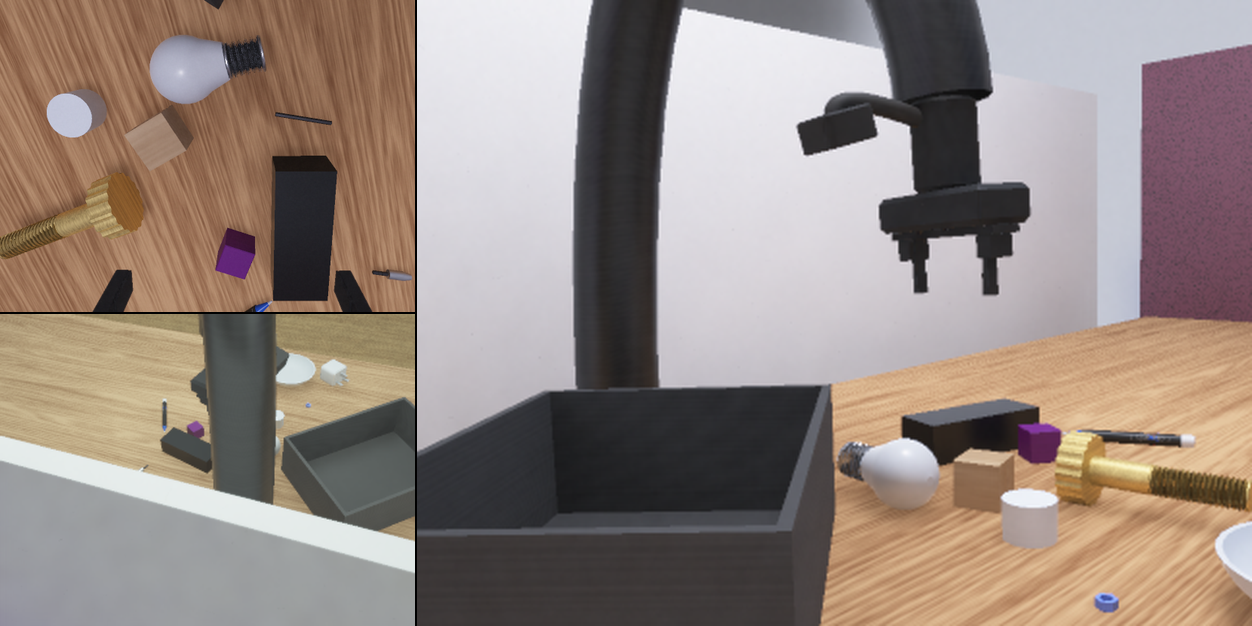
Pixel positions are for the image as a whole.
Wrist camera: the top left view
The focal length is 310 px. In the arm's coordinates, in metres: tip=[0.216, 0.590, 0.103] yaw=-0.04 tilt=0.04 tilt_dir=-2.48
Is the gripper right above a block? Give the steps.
Block: pixel (302, 227)
Where the gripper would land: (241, 159)
Offset right in the image ≈ 0.047 m
Offset up in the image ≈ -0.041 m
Image right, in the arm's axes = (cos(yaw), sin(yaw)) = (cos(-0.04), sin(-0.04)) = (0.999, -0.040)
Image up, in the arm's axes = (-sin(yaw), cos(yaw)) = (0.040, 0.999)
Move = offset right × image right + offset up × image up = 0.047 × (0.999, -0.040) + (-0.041) × (0.040, 0.999) = (0.045, -0.043) m
Goal = tip + move = (0.216, 0.590) + (0.045, -0.043) = (0.261, 0.547) m
Length of the move = √(0.045² + (-0.043)²) = 0.062 m
Lined up (within 0.02 m)? 0.062 ≥ 0.02, so no
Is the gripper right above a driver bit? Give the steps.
Driver bit: pixel (303, 119)
Where the gripper would land: (241, 159)
Offset right in the image ≈ 0.048 m
Offset up in the image ≈ 0.036 m
Image right, in the arm's axes = (cos(yaw), sin(yaw)) = (cos(-0.04), sin(-0.04)) = (0.999, -0.040)
Image up, in the arm's axes = (-sin(yaw), cos(yaw)) = (0.040, 0.999)
Move = offset right × image right + offset up × image up = 0.048 × (0.999, -0.040) + 0.036 × (0.040, 0.999) = (0.049, 0.034) m
Goal = tip + move = (0.216, 0.590) + (0.049, 0.034) = (0.265, 0.624) m
Length of the move = √(0.049² + 0.034²) = 0.060 m
Lined up (within 0.02 m)? 0.060 ≥ 0.02, so no
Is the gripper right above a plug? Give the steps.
Plug: pixel (394, 275)
Where the gripper would land: (241, 159)
Offset right in the image ≈ 0.137 m
Offset up in the image ≈ -0.104 m
Image right, in the arm's axes = (cos(yaw), sin(yaw)) = (cos(-0.04), sin(-0.04)) = (0.999, -0.040)
Image up, in the arm's axes = (-sin(yaw), cos(yaw)) = (0.040, 0.999)
Move = offset right × image right + offset up × image up = 0.137 × (0.999, -0.040) + (-0.104) × (0.040, 0.999) = (0.133, -0.109) m
Goal = tip + move = (0.216, 0.590) + (0.133, -0.109) = (0.349, 0.481) m
Length of the move = √(0.133² + (-0.109)²) = 0.172 m
Lined up (within 0.02 m)? 0.172 ≥ 0.02, so no
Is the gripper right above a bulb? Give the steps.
Bulb: pixel (201, 66)
Where the gripper would land: (241, 159)
Offset right in the image ≈ -0.027 m
Offset up in the image ≈ 0.078 m
Image right, in the arm's axes = (cos(yaw), sin(yaw)) = (cos(-0.04), sin(-0.04)) = (0.999, -0.040)
Image up, in the arm's axes = (-sin(yaw), cos(yaw)) = (0.040, 0.999)
Move = offset right × image right + offset up × image up = -0.027 × (0.999, -0.040) + 0.078 × (0.040, 0.999) = (-0.024, 0.079) m
Goal = tip + move = (0.216, 0.590) + (-0.024, 0.079) = (0.192, 0.669) m
Length of the move = √((-0.024)² + 0.079²) = 0.083 m
Lined up (within 0.02 m)? 0.083 ≥ 0.02, so no
